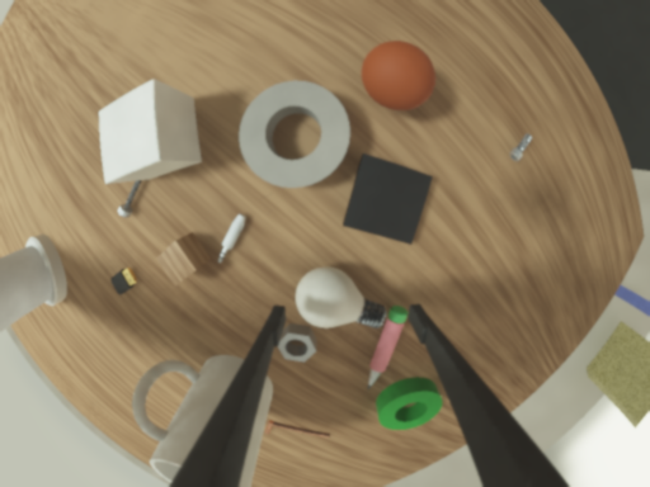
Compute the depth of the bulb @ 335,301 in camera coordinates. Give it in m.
0.14 m.
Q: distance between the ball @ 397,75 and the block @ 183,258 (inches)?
6 in.
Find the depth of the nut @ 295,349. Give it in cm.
19 cm.
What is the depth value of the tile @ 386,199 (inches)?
6 in.
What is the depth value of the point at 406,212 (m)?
0.15 m.
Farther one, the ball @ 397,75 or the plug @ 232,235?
The plug.
